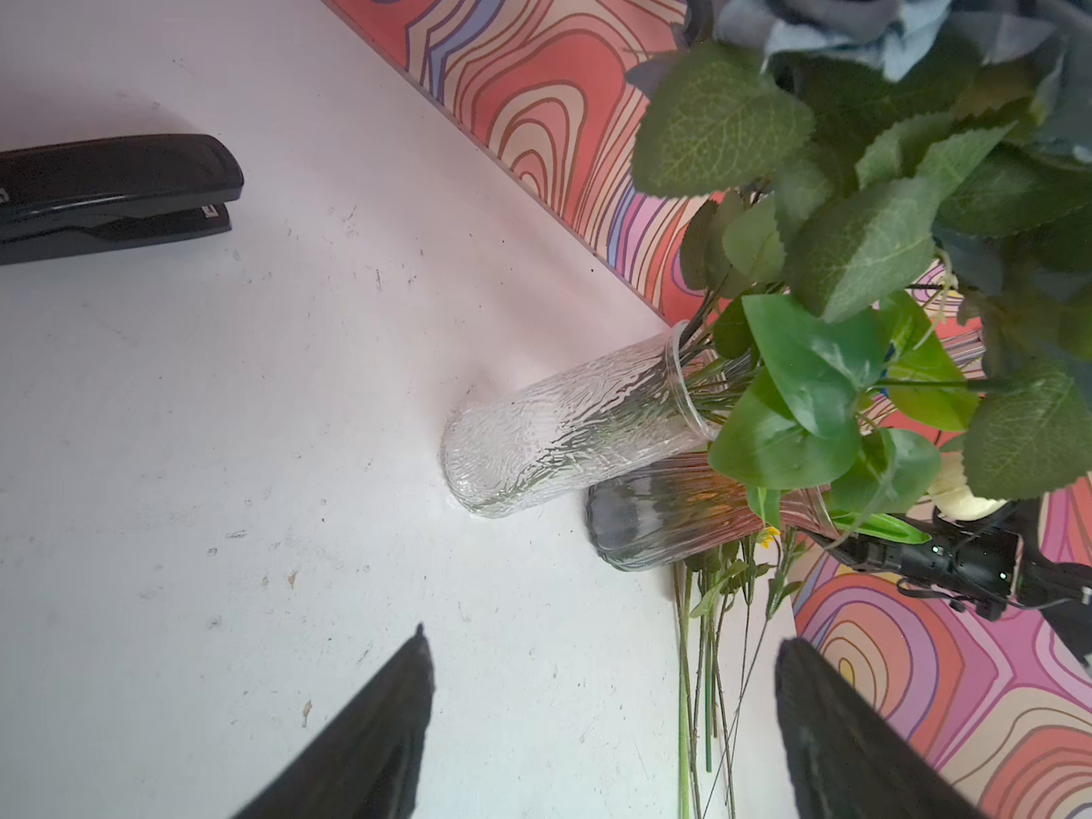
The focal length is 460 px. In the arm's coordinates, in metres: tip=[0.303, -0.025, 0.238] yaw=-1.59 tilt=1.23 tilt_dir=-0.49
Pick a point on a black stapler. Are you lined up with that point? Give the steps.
Black stapler: at (123, 192)
Where the gripper would land if it went straight down: (229, 676)
Error right in the image ≈ -0.113 m
Error up in the image ≈ 0.174 m
Image right, in the arm's axes = (cos(yaw), sin(yaw)) = (cos(-1.59), sin(-1.59)) = (-0.019, -1.000)
Image up, in the arm's axes = (-sin(yaw), cos(yaw)) = (1.000, -0.019)
Move = error right × image right + error up × image up = -0.113 × (-0.019, -1.000) + 0.174 × (1.000, -0.019) = (0.176, 0.110) m
New position = tip + move = (0.303, -0.025) + (0.176, 0.110) = (0.479, 0.085) m
Distance to move = √(0.176² + 0.110²) = 0.208 m
Lined up (within 0.02 m)? 0.208 ≥ 0.02, so no
